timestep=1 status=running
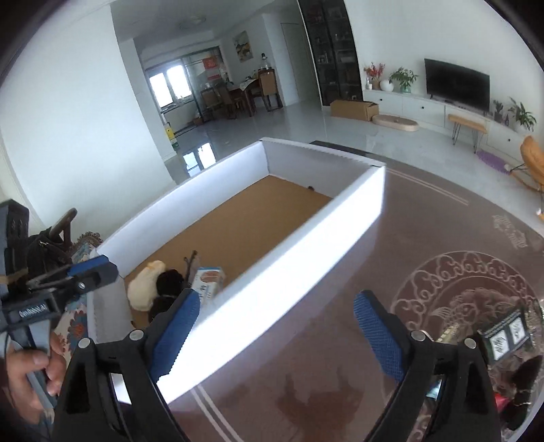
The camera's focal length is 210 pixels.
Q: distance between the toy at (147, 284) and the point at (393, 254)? Approximately 0.39 m
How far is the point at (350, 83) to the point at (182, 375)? Approximately 3.37 m
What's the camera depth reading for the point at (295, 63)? Approximately 3.27 m
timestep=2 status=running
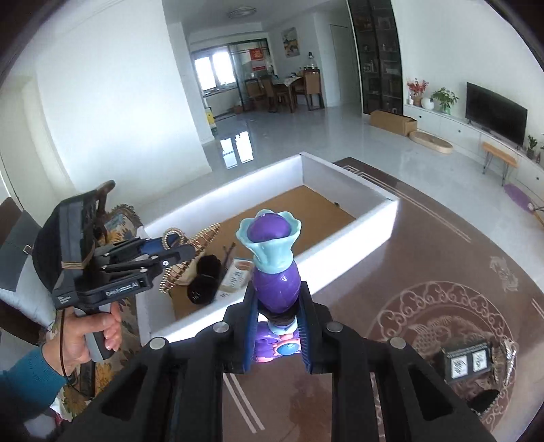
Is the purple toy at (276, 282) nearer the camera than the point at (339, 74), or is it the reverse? The purple toy at (276, 282)
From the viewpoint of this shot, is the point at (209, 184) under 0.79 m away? No
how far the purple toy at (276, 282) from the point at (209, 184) Approximately 1.92 m
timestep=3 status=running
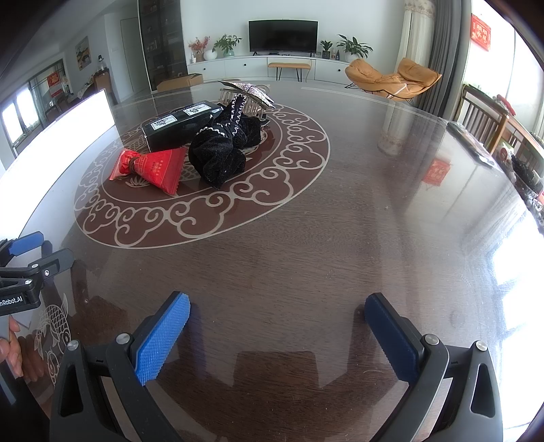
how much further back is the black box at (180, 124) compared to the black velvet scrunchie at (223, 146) Approximately 0.05 m
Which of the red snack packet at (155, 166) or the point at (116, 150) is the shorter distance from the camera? The red snack packet at (155, 166)
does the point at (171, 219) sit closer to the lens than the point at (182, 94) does Yes
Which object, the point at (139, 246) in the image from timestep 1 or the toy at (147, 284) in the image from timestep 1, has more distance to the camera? The point at (139, 246) in the image from timestep 1
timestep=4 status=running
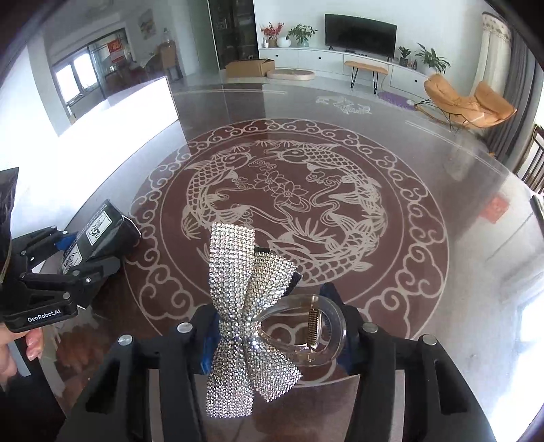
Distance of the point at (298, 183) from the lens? Approximately 0.20 m
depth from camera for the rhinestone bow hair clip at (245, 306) Approximately 0.10 m
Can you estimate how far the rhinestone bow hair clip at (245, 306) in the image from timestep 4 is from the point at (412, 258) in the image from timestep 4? Approximately 0.14 m
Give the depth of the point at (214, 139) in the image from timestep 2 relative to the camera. Approximately 3.13 m
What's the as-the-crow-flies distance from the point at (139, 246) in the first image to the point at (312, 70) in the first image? Approximately 4.88 m
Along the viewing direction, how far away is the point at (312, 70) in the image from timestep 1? Approximately 3.49 m
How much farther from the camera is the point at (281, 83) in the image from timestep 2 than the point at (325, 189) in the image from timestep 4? 3.26 m
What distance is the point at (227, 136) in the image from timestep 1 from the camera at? Approximately 2.93 m
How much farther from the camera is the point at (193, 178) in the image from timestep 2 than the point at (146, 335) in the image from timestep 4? 1.82 m
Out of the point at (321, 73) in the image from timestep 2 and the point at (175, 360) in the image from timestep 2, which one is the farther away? The point at (321, 73) in the image from timestep 2
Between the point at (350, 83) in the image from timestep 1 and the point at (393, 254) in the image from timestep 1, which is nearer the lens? The point at (393, 254) in the image from timestep 1
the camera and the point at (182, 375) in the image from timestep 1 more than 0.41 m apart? No
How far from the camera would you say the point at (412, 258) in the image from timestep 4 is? Approximately 0.15 m
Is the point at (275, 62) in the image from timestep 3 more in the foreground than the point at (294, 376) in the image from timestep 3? No
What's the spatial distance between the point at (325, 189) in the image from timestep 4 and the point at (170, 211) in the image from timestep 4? Approximately 0.16 m
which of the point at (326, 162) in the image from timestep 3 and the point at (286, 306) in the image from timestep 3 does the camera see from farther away The point at (326, 162) in the image from timestep 3
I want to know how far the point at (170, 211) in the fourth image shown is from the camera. Approximately 0.20 m
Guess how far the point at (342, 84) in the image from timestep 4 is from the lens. Approximately 1.80 m
